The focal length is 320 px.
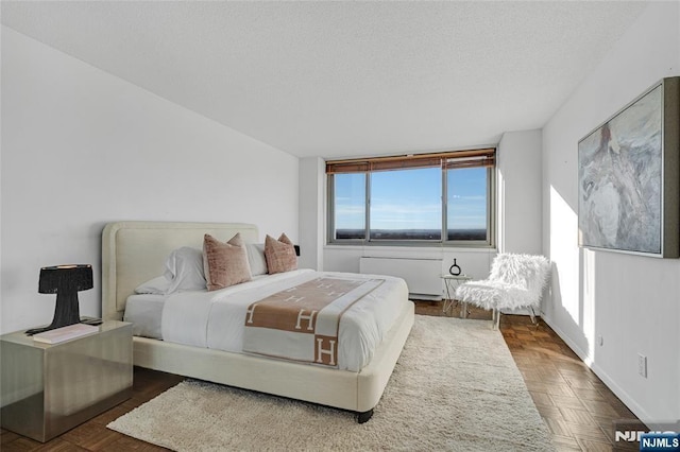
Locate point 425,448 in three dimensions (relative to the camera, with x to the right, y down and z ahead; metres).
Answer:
(0.45, 1.18, 1.70)

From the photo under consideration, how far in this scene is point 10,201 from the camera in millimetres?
2139

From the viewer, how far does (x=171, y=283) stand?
276cm

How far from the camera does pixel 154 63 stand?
2.59 meters

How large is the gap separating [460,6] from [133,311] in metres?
3.26

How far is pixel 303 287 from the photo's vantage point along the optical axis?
2.99m

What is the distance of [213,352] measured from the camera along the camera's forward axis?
7.52 feet

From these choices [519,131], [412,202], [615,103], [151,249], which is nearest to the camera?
[615,103]

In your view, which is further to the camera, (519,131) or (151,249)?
(519,131)

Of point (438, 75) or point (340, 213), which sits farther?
point (340, 213)

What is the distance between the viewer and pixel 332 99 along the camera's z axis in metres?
3.30

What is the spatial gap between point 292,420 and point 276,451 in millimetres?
272

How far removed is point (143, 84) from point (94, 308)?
6.67ft

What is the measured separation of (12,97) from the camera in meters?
2.16

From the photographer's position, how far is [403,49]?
92.7 inches

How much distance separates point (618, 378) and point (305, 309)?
87.7 inches

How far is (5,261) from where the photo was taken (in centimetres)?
212

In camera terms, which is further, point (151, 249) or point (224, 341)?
point (151, 249)

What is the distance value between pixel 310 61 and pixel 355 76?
17.6 inches

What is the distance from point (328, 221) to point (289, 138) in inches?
80.8

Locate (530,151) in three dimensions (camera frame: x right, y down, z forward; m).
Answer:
(2.62, -1.03, 4.40)

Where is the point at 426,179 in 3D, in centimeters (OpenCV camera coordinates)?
(155, -83, 573)

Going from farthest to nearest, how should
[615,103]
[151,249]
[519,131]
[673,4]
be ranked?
[519,131] → [151,249] → [615,103] → [673,4]
